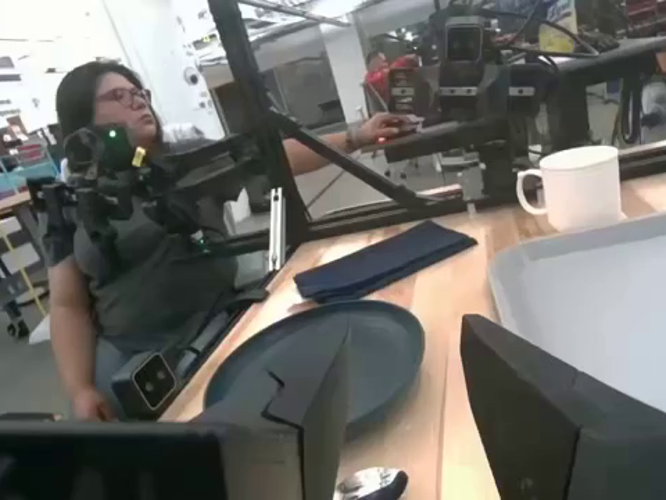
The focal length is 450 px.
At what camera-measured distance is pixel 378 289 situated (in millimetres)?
561

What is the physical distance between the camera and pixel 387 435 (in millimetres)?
330

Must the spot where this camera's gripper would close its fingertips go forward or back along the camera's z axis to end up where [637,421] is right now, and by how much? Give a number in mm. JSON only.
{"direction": "back", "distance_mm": 52}

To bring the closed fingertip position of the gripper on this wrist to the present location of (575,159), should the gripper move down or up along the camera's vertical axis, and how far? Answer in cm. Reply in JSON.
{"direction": "up", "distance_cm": 13.5}

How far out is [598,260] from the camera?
18.08 inches

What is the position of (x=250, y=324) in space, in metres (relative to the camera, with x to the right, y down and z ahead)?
(-0.102, 0.093, 0.575)

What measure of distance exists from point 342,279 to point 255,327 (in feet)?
0.400

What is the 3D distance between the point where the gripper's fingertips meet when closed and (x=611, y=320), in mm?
339

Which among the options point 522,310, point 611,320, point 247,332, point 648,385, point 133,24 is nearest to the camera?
point 648,385

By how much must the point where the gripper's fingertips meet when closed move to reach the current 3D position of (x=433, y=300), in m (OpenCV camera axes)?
(0.093, 0.036, 0.386)

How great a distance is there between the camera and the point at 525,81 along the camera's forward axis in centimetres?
52.3

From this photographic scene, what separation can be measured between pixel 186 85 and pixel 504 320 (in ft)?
12.643

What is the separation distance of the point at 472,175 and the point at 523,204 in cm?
11.4

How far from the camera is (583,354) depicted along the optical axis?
13.38 inches

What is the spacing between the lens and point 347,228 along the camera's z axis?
79.8 cm

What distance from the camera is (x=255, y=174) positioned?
0.821 metres

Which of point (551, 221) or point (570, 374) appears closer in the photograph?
point (570, 374)

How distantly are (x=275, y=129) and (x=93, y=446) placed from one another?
0.764 meters

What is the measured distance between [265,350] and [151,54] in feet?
12.353

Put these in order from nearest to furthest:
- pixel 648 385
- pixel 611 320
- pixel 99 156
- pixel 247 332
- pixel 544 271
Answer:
pixel 648 385 < pixel 611 320 < pixel 544 271 < pixel 247 332 < pixel 99 156

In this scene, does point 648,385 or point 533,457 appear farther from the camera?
point 648,385

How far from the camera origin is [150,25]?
3.574 metres

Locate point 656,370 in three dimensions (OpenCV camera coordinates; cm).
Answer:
(23.0, 8.5, 30.3)

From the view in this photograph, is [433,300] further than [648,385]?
Yes

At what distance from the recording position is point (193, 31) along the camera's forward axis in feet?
12.040

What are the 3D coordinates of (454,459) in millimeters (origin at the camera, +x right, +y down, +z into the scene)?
(80, 138, 292)

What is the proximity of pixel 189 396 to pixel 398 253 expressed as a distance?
0.314 meters
